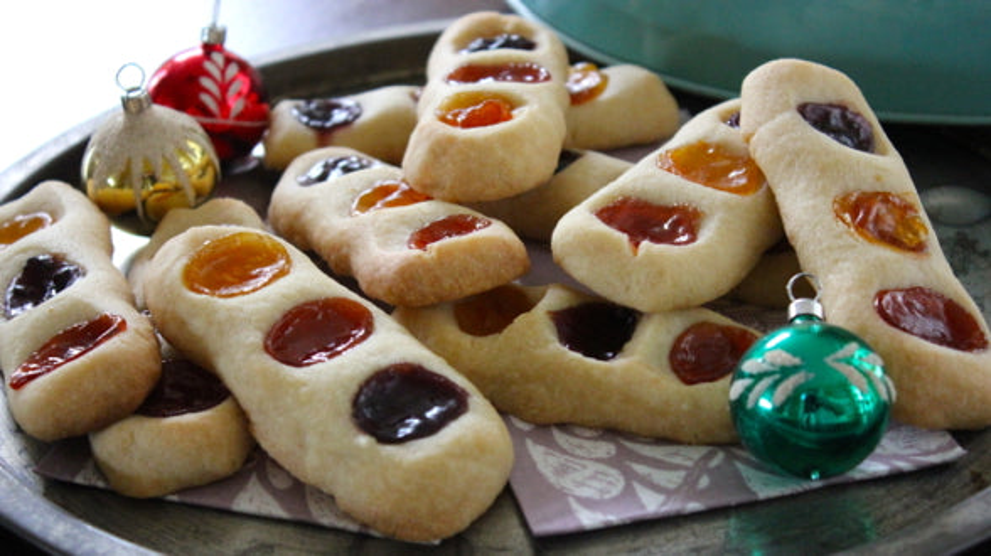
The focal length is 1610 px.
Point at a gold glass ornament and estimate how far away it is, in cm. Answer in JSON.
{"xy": [147, 162], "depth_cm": 43.1}
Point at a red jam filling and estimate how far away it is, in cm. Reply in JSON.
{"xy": [68, 347], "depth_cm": 37.5}
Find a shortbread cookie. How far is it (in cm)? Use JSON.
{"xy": [331, 381], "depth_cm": 35.4}
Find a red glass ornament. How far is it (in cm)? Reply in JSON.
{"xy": [214, 93], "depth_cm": 46.9}
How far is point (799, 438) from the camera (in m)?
0.343
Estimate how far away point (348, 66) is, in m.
0.533
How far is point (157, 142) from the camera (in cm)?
43.1
